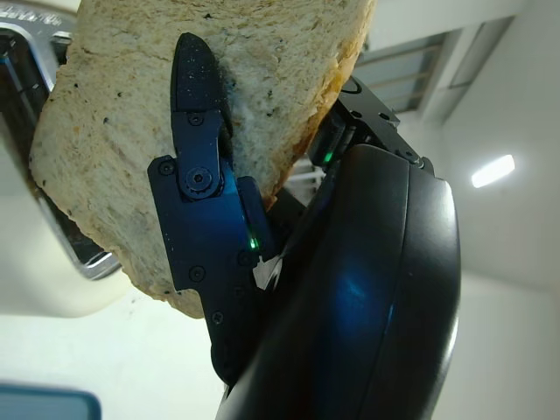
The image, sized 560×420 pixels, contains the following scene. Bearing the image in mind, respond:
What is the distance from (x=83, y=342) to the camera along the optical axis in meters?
0.297

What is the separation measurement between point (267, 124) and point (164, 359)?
446 millimetres

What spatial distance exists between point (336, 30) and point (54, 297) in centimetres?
17.9

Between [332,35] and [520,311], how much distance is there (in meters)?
3.263

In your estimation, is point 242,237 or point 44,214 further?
point 44,214

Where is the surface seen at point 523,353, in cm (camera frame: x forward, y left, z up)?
(220.1, -216.8, -127.4)

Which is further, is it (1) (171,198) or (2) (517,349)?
(2) (517,349)

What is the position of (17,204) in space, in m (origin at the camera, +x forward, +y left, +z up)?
(0.125, 0.124, 0.001)

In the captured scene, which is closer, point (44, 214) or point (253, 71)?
point (253, 71)

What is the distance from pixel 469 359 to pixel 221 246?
3.191 m

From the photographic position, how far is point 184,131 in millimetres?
77

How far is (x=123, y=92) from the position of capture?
9.9 cm

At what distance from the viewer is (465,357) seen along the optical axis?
2.353 metres

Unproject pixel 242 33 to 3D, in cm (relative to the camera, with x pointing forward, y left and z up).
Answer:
(9.3, 1.1, 6.1)

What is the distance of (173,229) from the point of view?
7.3 cm

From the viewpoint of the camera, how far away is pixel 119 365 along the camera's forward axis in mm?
336

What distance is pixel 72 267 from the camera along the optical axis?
146 millimetres

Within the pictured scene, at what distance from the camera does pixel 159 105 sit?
97 millimetres

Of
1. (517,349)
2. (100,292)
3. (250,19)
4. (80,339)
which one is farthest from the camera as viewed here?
(517,349)

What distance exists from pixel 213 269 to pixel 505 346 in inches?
128.29

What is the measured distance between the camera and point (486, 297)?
7.995 ft

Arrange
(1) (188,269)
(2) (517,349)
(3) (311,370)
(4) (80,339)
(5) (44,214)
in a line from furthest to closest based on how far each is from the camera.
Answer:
(2) (517,349)
(4) (80,339)
(5) (44,214)
(1) (188,269)
(3) (311,370)

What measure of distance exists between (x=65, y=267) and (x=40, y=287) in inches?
0.55
